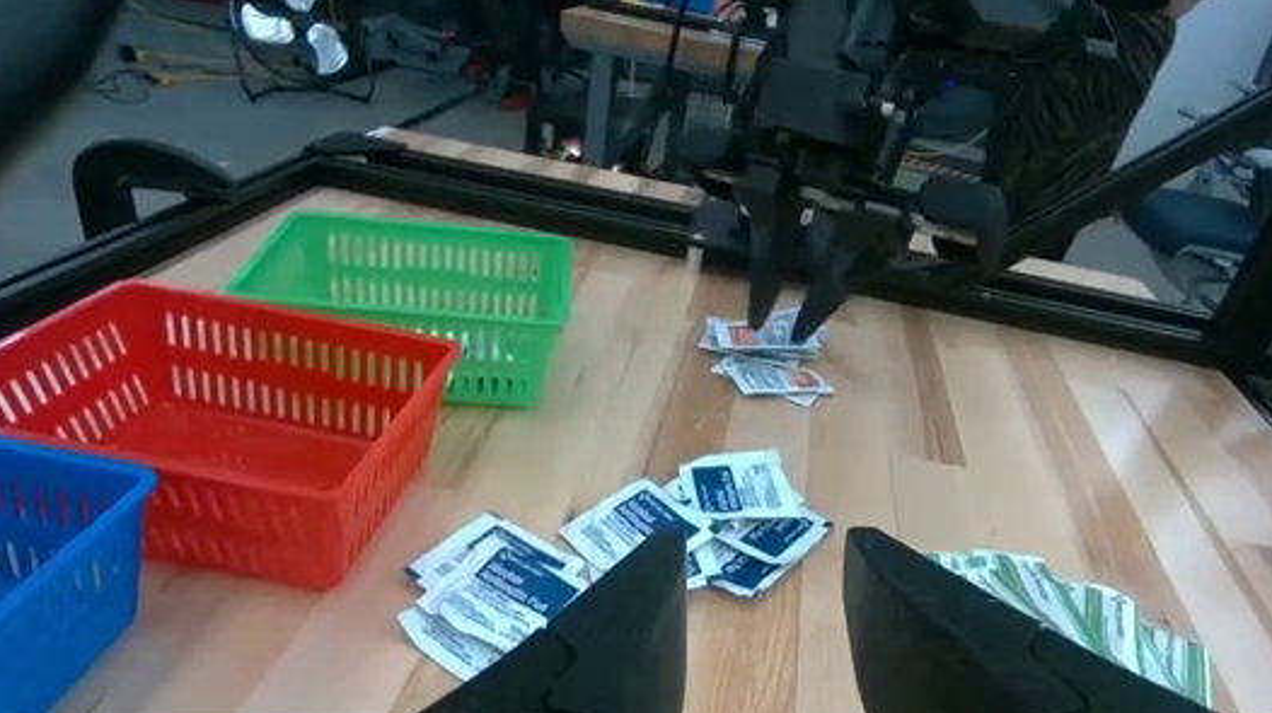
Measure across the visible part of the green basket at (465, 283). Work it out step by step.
Physical span: about 15.1 cm
Opposite edges: (228, 290), (562, 325)
Apparent span = sqrt((562 - 228)^2 + (325 - 290)^2) = 336 px
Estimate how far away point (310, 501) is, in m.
0.256
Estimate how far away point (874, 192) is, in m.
0.404
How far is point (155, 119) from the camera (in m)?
3.173
